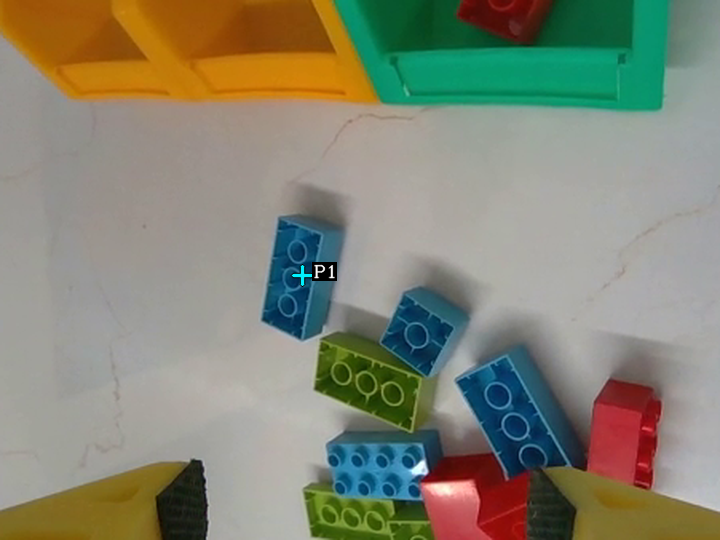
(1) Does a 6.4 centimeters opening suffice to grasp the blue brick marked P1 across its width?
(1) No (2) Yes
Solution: 2
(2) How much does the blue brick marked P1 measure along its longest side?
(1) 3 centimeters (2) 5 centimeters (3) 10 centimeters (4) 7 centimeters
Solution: 4
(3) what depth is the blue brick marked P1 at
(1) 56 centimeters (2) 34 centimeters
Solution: 2
